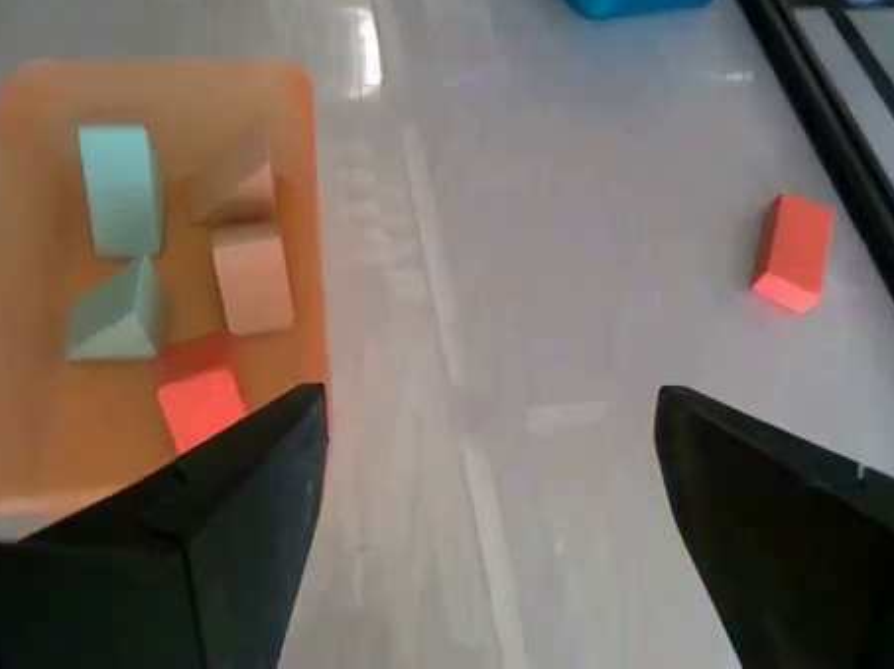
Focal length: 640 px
[request] If a marble started at the orange block near (792, 262) and rolled straight toward the left edge of the photo, would it cross the photo's centre line?
[reply] yes
[request] Which horizontal direction in the camera image points from the orange block near (792, 262) toward the red block near (197, 394): left or right?
[reply] left
